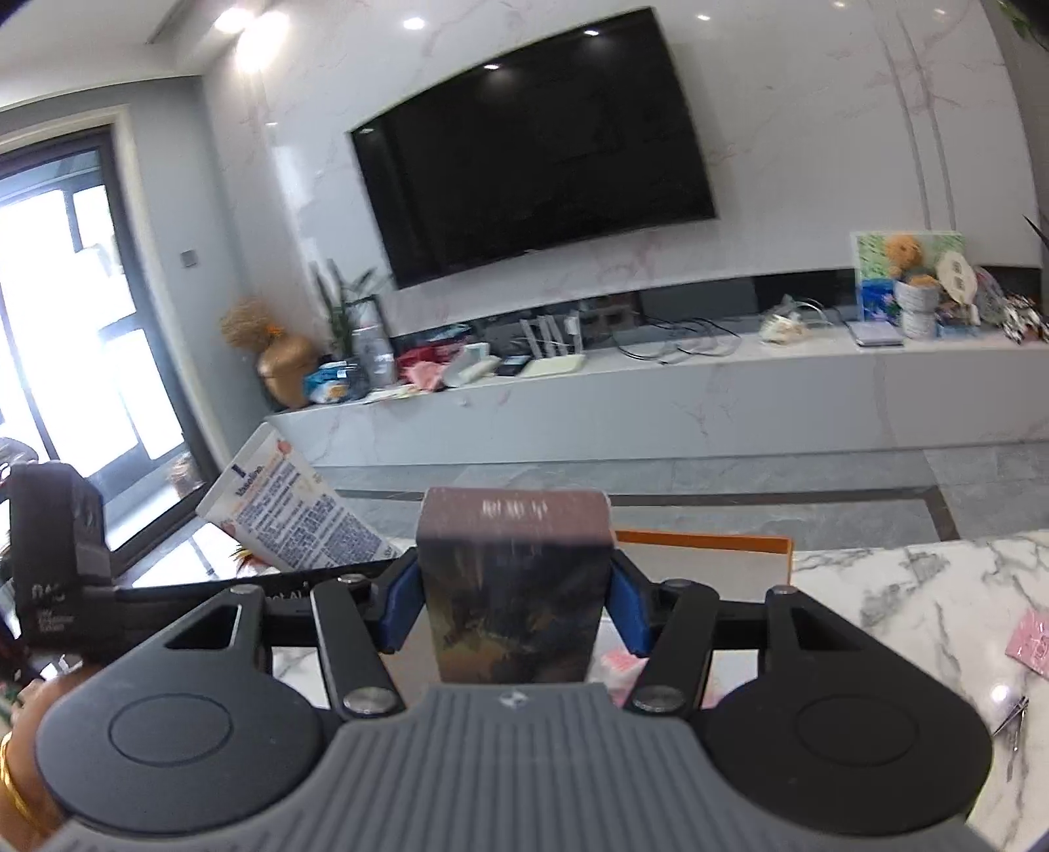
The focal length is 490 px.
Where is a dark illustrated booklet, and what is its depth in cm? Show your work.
Pixel: (515, 590)
Endpoints: (424, 585), (608, 589)
Apparent size = √((608 − 424)² + (589 − 585)²) = 184 px
Physical size ≈ 4.7 cm
Depth = focal length × physical size ÷ apparent size = 490 × 4.7 ÷ 184 = 12.5 cm
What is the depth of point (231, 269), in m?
2.255
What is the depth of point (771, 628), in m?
0.075
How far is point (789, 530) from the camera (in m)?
1.031
